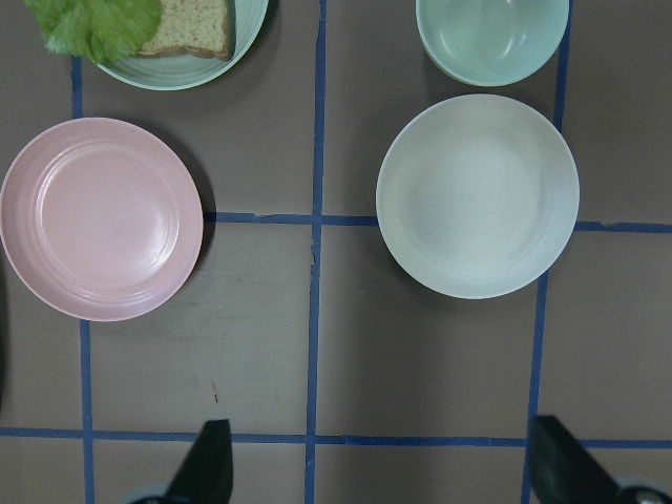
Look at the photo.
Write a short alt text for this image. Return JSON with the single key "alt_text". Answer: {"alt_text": "Overhead view of dishes, bread and lettuce on a grey surface marked with a grid of blue lines"}
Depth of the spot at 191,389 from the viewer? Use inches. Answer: 20.7
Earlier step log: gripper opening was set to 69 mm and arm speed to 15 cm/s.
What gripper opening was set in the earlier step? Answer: The gripper opening was set to 69 mm.
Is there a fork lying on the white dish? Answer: No, the white dish is empty.
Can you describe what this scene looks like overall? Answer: A camera looks down on a grey surface divided by blue lines, with several pieces of tableware set out on it. There is a pink plate on the left, a white dish on the right, and pale green dishes along the top edge, one holding bread and a lettuce leaf. Dark gripper fingers show at the bottom corners.
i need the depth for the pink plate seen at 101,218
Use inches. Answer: 19.7
